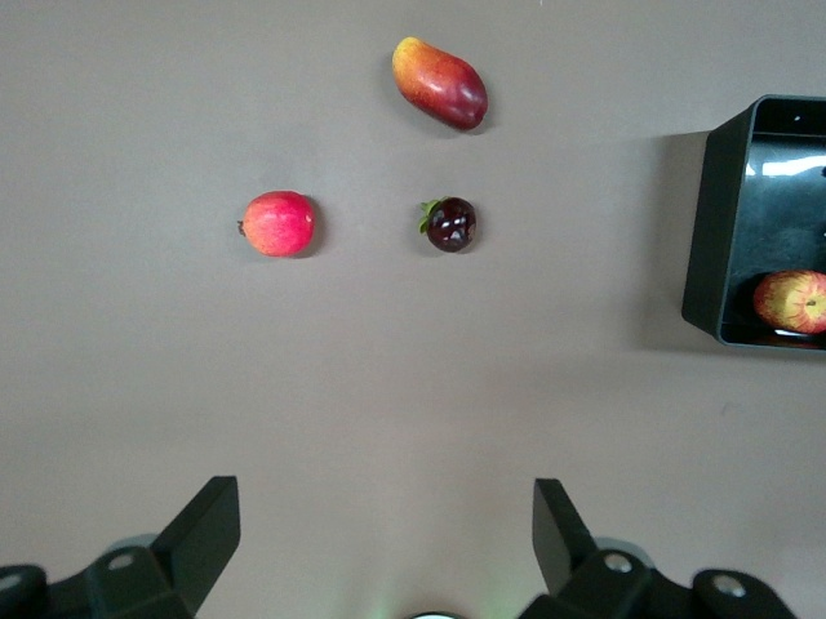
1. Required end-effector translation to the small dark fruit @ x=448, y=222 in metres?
Right 0.044 m, up 0.130 m, forward 0.399 m.
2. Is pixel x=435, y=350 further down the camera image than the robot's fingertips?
No.
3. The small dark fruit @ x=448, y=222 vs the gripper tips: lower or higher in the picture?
Higher.
